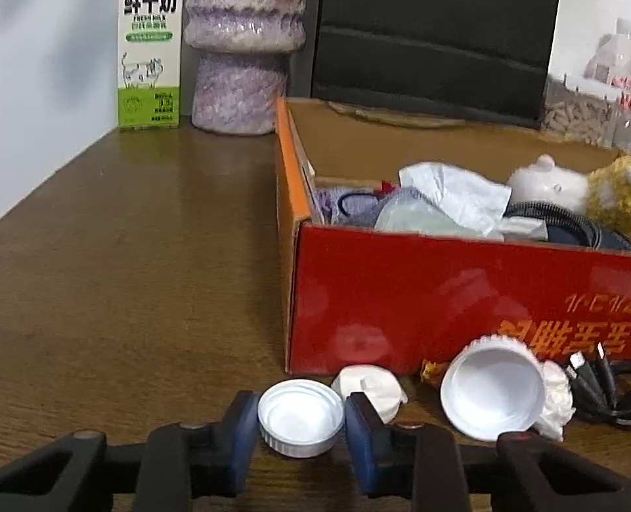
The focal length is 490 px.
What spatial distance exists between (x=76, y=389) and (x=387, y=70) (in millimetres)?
441

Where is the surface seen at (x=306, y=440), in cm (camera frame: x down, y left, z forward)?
(5.6, 0.3, 14.1)

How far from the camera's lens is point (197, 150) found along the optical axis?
0.48 meters

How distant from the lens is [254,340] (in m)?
0.23

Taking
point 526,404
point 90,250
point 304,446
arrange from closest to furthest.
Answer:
point 304,446, point 526,404, point 90,250

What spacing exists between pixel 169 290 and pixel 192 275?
1.9 cm

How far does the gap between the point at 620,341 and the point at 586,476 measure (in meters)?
0.18

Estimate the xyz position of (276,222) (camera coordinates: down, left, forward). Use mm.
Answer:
(-24, 28, 346)

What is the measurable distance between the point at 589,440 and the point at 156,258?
0.837 ft

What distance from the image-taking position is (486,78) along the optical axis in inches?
19.53

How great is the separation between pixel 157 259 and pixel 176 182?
0.424 feet

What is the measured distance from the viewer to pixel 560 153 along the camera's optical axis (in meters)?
0.41

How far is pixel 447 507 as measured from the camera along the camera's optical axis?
0.221 ft

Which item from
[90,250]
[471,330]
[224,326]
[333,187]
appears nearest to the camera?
[471,330]

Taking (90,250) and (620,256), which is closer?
(620,256)

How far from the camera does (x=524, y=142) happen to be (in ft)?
1.31

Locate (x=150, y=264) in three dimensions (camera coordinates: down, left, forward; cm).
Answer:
(0.4, 9.8, 27.9)

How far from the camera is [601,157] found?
411 mm

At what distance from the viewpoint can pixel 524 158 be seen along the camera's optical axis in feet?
1.34

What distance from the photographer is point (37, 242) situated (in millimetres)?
288

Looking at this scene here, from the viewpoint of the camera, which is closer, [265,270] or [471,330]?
[471,330]

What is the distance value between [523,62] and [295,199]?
0.43 metres

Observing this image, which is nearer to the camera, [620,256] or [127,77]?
[620,256]
